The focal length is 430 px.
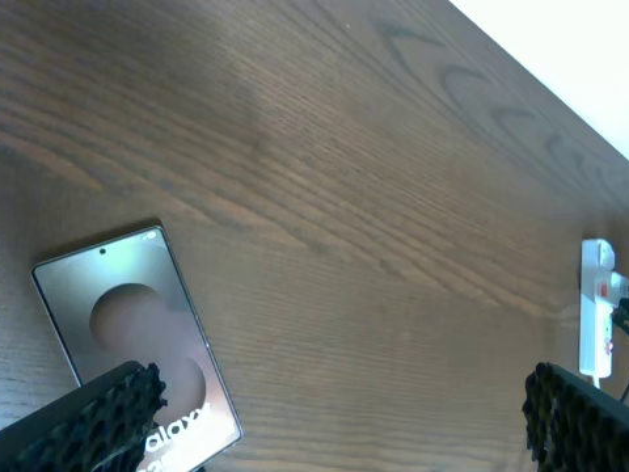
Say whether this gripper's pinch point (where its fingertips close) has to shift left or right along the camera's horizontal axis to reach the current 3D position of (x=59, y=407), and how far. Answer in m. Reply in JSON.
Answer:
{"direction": "left", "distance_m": 0.048}

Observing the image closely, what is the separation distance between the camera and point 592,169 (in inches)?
27.59

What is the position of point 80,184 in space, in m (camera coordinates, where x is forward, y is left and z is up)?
(0.280, 0.148, 0.033)

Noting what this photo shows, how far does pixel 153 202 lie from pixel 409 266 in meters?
0.251

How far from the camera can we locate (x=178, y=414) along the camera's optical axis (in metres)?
0.287

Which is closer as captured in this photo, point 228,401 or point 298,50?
point 228,401

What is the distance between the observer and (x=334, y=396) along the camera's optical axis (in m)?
0.367

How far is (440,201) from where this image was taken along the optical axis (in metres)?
0.470

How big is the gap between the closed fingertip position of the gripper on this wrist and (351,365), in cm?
29.9

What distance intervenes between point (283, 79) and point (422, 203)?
0.193 m

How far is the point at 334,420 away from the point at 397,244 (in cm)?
17.5

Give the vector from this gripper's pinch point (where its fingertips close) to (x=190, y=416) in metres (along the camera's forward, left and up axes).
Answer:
(0.196, 0.089, -0.087)

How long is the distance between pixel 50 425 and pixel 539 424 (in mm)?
91

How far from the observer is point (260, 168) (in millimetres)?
350

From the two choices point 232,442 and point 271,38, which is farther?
point 271,38

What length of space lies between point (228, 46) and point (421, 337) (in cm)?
32.4

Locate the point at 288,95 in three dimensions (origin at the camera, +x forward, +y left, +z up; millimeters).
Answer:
(373, 22, 123)

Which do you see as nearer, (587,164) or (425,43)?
(425,43)

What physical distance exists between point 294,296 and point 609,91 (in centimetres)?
60.0

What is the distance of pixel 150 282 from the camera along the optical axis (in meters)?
0.289

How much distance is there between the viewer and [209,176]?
0.327m

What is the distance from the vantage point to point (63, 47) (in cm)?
28.3

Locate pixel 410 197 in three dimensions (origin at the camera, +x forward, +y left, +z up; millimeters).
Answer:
(443, -102, 41)

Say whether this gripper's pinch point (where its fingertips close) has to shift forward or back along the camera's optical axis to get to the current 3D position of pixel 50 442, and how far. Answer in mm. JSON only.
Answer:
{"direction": "back", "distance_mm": 29}

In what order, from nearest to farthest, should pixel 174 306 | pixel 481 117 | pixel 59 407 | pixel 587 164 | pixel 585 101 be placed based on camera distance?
pixel 59 407, pixel 174 306, pixel 481 117, pixel 585 101, pixel 587 164

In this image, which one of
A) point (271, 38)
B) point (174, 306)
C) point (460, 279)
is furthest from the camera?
point (460, 279)

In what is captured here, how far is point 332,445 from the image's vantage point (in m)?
0.362
